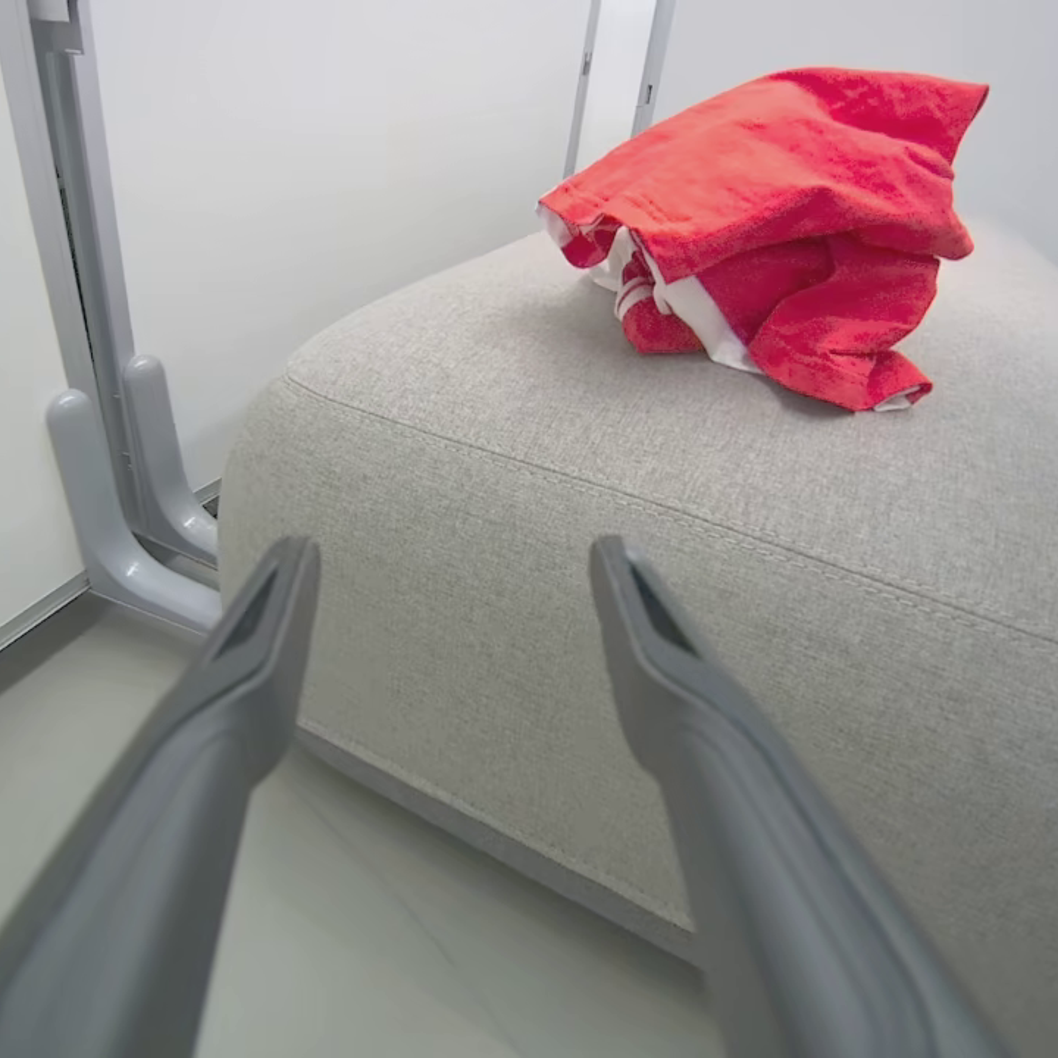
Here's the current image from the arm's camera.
> To keep a napkin apart from the clothing, which side of the photo, right or left, should it be placed on?
left
> If the robot shifts sideways to the camera's left, does it go toward or away from the clothing?
away from
